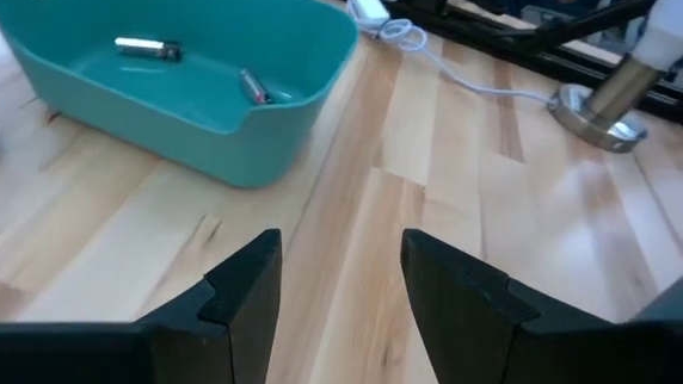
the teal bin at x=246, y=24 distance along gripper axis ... 9 inches
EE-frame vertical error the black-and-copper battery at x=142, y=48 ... up 2 inches
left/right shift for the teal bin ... left 2 inches
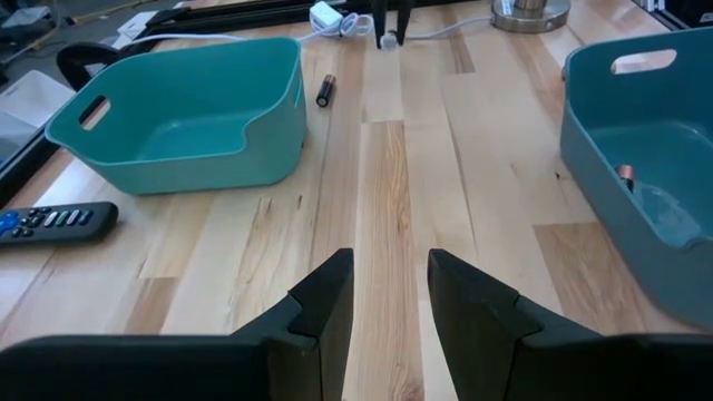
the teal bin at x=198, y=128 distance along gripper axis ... 12 inches
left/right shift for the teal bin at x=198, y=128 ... left 8 inches
